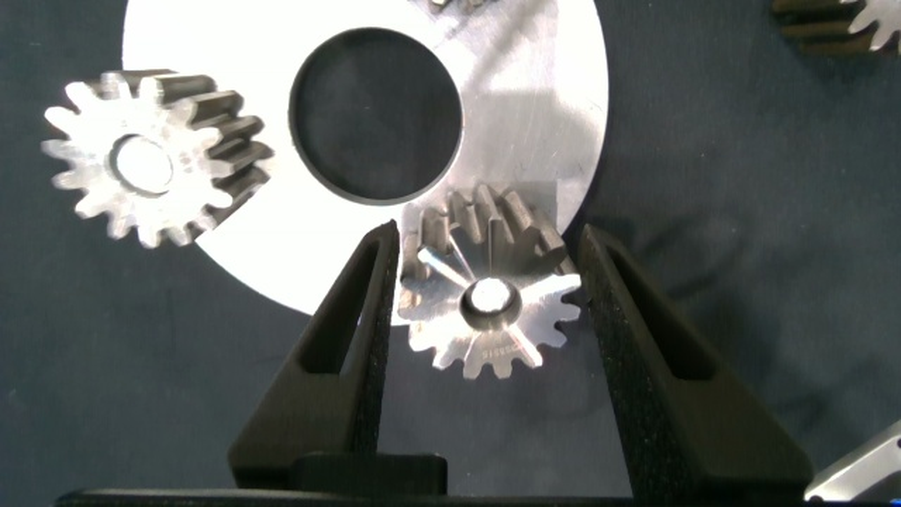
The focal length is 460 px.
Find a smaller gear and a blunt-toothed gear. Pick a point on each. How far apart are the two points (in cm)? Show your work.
Smaller gear: at (839, 27), depth ≈ 12.6 cm
Blunt-toothed gear: at (161, 154), depth ≈ 10.8 cm
Gap in the image plane ≈ 18.1 cm
Depth gap = 12.6 − 10.8 = 1.8 cm
Total distance = √(gap in the image plane² + depth gap²) = √(18.1² + 1.8²) = 18.2 cm
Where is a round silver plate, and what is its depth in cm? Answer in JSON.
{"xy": [521, 54], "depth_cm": 13.2}
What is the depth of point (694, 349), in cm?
8.5
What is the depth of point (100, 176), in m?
0.11
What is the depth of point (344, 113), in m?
0.14
